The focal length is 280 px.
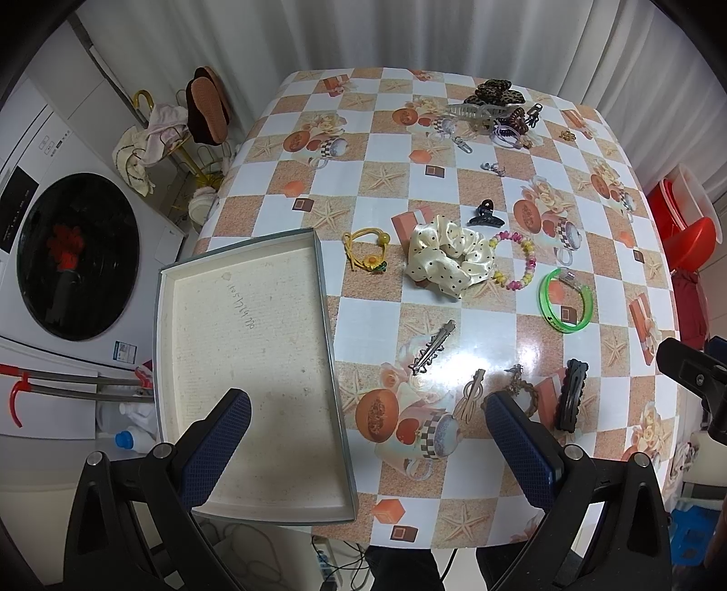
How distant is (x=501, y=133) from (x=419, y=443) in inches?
17.89

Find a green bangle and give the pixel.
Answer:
(566, 300)

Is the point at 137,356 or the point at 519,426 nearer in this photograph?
the point at 519,426

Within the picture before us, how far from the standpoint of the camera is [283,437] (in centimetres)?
25.4

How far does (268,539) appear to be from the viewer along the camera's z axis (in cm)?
68.7

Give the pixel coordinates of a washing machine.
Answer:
(77, 255)

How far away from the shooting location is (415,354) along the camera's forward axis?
0.895ft

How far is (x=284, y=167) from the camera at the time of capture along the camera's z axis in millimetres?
352

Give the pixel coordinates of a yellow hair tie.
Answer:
[366,252]

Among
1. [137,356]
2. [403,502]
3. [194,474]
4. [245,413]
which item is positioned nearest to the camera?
[194,474]

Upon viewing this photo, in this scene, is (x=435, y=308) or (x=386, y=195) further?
(x=386, y=195)

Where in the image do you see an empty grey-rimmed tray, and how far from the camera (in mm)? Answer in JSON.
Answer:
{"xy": [322, 319], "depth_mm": 285}

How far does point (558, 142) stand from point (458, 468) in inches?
20.85

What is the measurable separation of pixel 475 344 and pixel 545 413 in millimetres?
115

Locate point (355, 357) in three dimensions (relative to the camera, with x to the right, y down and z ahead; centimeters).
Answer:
(-1.1, 4.7, 27.7)

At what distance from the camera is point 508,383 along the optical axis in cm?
25.6

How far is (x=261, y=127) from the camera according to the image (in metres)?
0.388

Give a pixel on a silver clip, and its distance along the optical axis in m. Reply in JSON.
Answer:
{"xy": [432, 353], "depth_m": 0.272}

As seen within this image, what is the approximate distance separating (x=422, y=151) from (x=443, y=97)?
17.8 centimetres

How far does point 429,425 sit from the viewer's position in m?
0.253

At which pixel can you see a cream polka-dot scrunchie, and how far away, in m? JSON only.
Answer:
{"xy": [448, 259], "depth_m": 0.244}

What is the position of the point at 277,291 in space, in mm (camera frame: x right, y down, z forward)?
(-97, -21, 296)

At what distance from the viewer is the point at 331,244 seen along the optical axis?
0.313 metres
